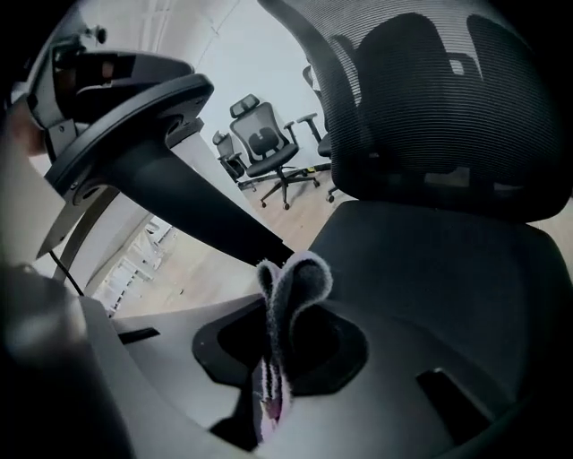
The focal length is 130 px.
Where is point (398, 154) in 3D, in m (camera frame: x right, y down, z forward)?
(0.170, -0.110, 0.152)

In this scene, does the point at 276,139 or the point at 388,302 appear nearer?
the point at 388,302

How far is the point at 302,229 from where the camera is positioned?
1.010 m

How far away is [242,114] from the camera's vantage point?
50.78 inches

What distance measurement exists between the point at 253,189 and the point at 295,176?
0.823m

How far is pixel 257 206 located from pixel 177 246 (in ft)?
5.987

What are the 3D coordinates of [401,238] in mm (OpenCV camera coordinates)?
(176, 18, 168)

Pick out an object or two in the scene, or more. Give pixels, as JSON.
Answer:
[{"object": "folded purple cloth", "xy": [293, 286]}]

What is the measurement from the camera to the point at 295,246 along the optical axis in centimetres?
91.2

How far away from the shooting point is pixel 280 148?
1.453 meters

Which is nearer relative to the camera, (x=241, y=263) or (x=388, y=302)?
(x=388, y=302)

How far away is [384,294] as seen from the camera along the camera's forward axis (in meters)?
0.129

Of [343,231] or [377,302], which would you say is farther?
[343,231]

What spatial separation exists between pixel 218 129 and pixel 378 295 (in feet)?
9.433

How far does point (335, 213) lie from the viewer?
0.833 feet

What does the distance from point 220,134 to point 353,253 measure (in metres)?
2.678

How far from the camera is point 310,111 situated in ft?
3.513

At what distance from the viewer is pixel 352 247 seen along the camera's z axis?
0.189 meters
